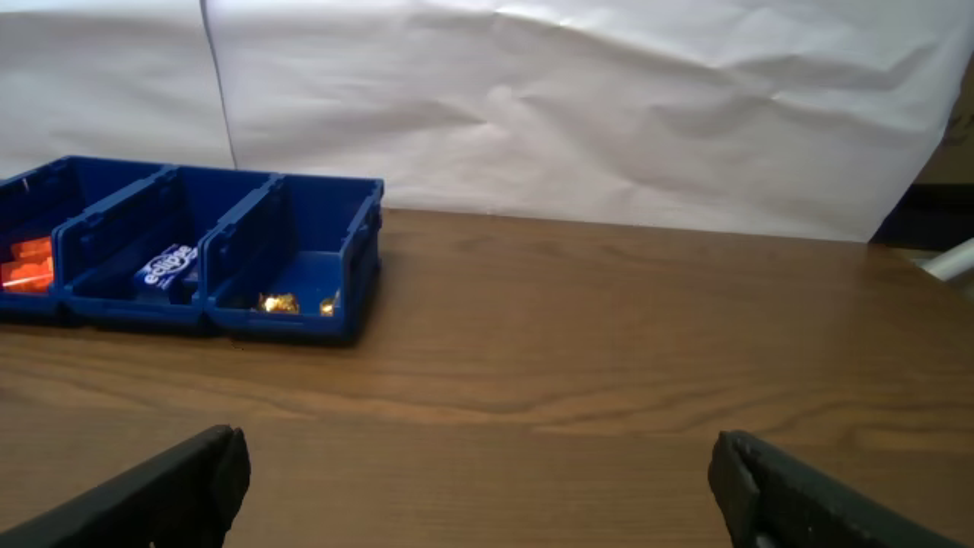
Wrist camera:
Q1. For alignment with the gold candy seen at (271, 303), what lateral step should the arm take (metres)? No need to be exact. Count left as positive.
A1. 0.17

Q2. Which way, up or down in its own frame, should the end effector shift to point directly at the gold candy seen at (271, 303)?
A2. down

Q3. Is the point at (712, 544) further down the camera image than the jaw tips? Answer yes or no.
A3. yes

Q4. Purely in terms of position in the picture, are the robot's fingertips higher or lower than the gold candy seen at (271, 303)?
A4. lower

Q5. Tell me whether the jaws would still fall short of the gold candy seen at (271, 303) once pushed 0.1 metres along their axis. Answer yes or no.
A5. yes

